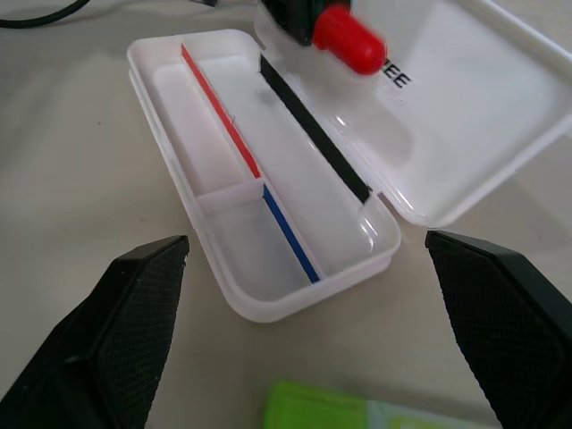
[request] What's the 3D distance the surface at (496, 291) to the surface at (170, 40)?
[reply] 9.6 inches
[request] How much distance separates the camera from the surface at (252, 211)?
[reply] 7.3 inches
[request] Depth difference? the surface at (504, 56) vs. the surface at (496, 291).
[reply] 3.2 inches
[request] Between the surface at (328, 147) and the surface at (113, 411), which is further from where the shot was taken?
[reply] the surface at (328, 147)
